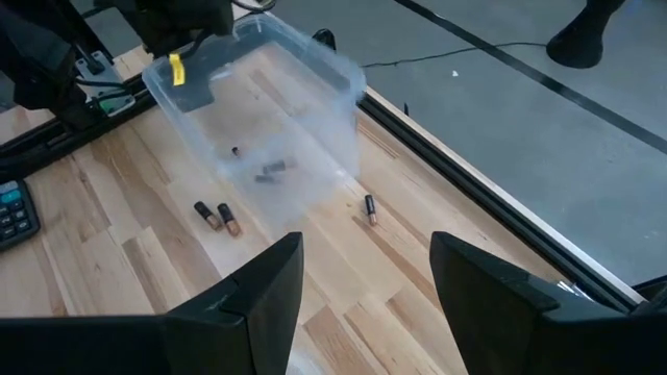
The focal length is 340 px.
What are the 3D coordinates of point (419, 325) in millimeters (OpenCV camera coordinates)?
(91, 158, 389)

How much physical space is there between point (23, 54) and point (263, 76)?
32.7 centimetres

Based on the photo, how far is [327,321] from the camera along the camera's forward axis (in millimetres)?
399

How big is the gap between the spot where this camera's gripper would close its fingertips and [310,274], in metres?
0.336

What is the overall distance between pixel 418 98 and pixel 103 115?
1470 millimetres

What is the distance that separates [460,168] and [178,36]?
1.356 feet

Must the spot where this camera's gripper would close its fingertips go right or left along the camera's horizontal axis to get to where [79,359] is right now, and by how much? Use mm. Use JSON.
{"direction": "left", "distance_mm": 39}

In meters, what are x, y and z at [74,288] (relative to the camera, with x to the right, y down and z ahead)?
(-0.349, 0.131, 0.440)

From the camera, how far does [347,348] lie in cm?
38.2

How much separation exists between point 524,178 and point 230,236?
4.571 feet

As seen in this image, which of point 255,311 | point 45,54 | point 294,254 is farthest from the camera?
point 45,54

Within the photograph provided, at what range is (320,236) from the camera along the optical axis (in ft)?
1.488

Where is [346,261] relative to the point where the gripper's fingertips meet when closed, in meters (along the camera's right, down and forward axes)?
(-0.002, 0.075, 0.325)

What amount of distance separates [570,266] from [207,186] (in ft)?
1.620

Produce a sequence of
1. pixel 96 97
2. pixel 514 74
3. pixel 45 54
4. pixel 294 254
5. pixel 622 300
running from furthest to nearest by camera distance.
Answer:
pixel 514 74, pixel 96 97, pixel 45 54, pixel 622 300, pixel 294 254

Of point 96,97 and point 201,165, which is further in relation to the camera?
point 96,97

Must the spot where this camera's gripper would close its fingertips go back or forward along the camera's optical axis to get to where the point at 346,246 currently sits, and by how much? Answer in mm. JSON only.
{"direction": "forward", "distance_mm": 336}

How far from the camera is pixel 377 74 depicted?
186.7cm

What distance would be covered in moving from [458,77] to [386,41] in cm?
49.9

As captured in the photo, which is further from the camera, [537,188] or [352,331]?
[537,188]

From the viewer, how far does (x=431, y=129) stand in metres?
1.635

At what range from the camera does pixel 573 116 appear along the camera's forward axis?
1.631 meters

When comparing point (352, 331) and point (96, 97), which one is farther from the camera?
point (96, 97)

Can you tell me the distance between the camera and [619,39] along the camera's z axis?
1.887 meters

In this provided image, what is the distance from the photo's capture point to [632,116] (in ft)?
5.288

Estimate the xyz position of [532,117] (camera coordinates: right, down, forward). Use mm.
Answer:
(936, -349, 1643)

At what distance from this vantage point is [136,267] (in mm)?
450
